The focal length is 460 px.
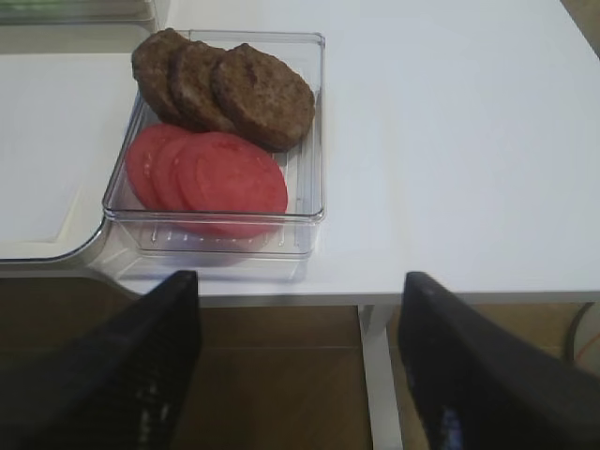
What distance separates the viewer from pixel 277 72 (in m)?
0.372

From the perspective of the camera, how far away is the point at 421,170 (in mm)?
362

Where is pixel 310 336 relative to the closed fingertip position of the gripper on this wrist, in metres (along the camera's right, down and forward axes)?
(0.018, 0.249, 0.879)

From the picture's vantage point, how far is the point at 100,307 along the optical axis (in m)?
1.063

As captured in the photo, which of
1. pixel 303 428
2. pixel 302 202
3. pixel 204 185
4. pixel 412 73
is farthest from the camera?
pixel 303 428

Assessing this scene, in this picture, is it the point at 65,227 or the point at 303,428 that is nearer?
the point at 65,227

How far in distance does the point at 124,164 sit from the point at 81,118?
117mm

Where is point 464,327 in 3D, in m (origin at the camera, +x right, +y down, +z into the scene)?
(0.031, 0.022, 0.088)

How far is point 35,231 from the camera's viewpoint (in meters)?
0.316

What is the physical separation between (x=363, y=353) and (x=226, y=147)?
721 mm

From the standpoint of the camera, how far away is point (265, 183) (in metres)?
0.327

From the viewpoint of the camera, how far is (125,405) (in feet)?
0.244

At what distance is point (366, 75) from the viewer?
43.1cm

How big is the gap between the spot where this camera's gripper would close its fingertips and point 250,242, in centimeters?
18.3

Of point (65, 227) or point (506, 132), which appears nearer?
point (65, 227)

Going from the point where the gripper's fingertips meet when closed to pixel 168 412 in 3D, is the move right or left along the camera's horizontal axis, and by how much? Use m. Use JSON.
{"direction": "left", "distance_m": 0.028}

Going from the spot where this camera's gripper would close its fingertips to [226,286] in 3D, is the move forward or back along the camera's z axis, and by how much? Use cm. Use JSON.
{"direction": "forward", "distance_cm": 17.5}

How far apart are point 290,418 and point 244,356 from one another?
157 millimetres

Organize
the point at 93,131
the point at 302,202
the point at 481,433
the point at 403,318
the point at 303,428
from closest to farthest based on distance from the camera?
1. the point at 481,433
2. the point at 403,318
3. the point at 302,202
4. the point at 93,131
5. the point at 303,428

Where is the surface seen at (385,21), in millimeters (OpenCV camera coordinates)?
(88, -200, 485)

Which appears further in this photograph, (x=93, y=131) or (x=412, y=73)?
(x=412, y=73)

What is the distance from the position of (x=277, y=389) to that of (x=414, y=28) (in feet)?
2.417

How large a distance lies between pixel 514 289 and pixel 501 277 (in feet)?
0.036

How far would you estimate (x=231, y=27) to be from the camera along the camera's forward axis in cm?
47.0

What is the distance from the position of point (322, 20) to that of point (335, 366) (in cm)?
71.2

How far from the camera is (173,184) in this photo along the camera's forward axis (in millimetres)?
291

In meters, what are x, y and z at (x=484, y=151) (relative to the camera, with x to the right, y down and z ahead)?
(0.148, -0.049, 0.375)
